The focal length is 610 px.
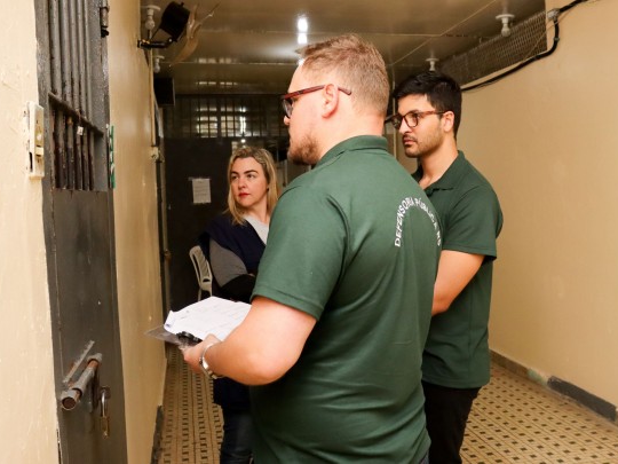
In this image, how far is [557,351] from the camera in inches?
141

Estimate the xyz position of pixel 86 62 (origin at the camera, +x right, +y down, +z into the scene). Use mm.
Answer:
(-505, -385, 1405)

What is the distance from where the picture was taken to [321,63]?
1.15 metres

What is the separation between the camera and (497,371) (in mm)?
4123

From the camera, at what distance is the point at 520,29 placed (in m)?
3.90

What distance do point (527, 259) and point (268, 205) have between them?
7.33ft

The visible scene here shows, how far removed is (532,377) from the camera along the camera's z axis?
12.5 ft

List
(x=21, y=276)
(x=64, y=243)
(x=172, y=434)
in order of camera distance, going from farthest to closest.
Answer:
(x=172, y=434), (x=64, y=243), (x=21, y=276)

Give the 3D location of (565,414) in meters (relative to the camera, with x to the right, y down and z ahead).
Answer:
(1.38, 0.98, 3.27)

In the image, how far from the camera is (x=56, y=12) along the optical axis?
1118 millimetres

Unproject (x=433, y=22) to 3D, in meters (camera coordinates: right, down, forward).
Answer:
(0.84, -1.41, 4.12)

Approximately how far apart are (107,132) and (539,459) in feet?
7.64

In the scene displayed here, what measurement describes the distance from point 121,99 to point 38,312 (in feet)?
4.08

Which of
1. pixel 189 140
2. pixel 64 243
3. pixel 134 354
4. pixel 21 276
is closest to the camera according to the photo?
pixel 21 276

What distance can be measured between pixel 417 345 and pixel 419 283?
12 centimetres

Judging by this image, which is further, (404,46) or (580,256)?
(404,46)

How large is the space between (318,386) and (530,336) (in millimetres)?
3159

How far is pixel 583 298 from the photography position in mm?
3321

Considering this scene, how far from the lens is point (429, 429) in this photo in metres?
1.74

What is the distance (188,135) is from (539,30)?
4091mm

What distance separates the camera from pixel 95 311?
1.30 metres

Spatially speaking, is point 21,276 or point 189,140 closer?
point 21,276

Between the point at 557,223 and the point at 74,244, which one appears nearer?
the point at 74,244
